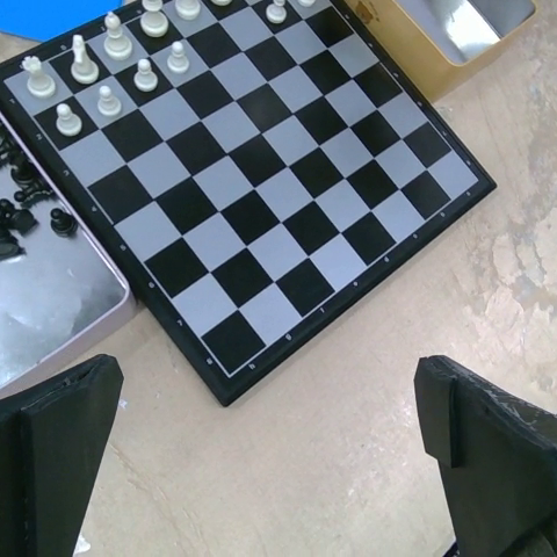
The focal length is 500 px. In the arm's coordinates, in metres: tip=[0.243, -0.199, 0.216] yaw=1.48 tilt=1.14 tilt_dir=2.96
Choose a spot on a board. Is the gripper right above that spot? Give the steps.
Board: pixel (273, 174)
Going straight down, the gripper lands at: (230, 404)
Error right in the picture ≈ 0.023 m
Error up in the picture ≈ 0.165 m
Picture right, in the arm's axes = (cos(yaw), sin(yaw)) = (cos(1.48), sin(1.48)) = (0.091, 0.996)
Picture up, in the arm's axes = (-sin(yaw), cos(yaw)) = (-0.996, 0.091)
Move = error right × picture right + error up × picture up = 0.023 × (0.091, 0.996) + 0.165 × (-0.996, 0.091) = (-0.162, 0.038) m
New position = tip + move = (0.243, -0.199) + (-0.162, 0.038) = (0.081, -0.161) m
Length of the move = √((-0.162)² + 0.038²) = 0.166 m
Lined up (within 0.02 m)? 0.166 ≥ 0.02, so no
